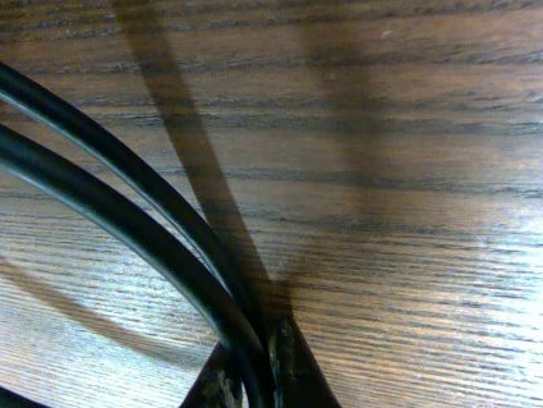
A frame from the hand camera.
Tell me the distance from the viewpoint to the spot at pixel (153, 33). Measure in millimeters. about 77 millimeters
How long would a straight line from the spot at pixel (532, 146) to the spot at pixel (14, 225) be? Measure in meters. about 0.12 meters
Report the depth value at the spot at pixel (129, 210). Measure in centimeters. about 8 centimeters
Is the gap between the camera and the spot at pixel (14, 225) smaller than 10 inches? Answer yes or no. yes
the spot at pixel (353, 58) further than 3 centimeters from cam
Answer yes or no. yes
